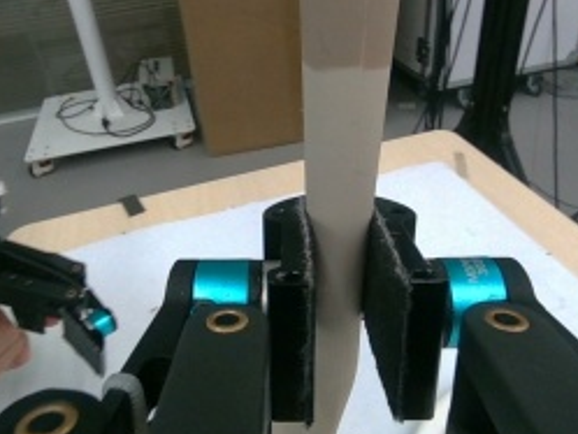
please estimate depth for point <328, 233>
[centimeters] 9.4 cm
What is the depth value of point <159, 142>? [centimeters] 202.3 cm
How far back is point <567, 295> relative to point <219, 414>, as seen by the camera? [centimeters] 37.0 cm
